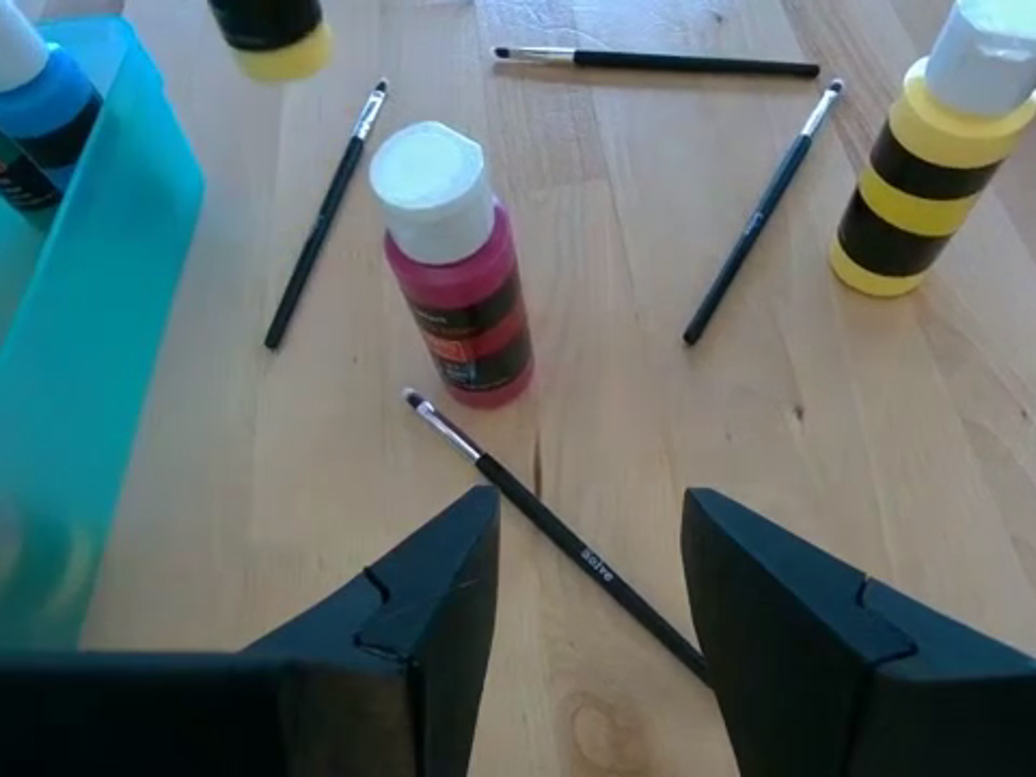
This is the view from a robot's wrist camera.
Question: Which way, left or right, should the blue paint bottle located at (35, 96) be pushed, as seen from the camera, to bring it to the middle of the picture? Format: JSON
Answer: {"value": "right"}

Question: Which direction, left or right, in the image should the blue paint bottle located at (35, 96) be carried to place it onto the pink bottle located at (447, 244)? Format: JSON
Answer: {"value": "right"}

Question: If the camera panned left, would the yellow bottle located at (961, 115)'s distance from the centre of the view grow? Format: JSON
Answer: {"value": "yes"}

Question: If detections are sorted by top-left-origin y in ascending order, which comes first, the yellow bottle located at (961, 115) or the pink bottle located at (447, 244)? Format: JSON
Answer: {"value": "the yellow bottle"}

Question: Between the yellow bottle located at (961, 115) and the pink bottle located at (447, 244), which would max() with key set to pixel x return, the pink bottle located at (447, 244) or the yellow bottle located at (961, 115)? Format: JSON
Answer: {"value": "the yellow bottle"}

Question: Were the photo printed and hung upside down on a wall, which of the yellow bottle located at (961, 115) or the pink bottle located at (447, 244) would be seen nearer the ceiling? Format: JSON
Answer: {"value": "the pink bottle"}

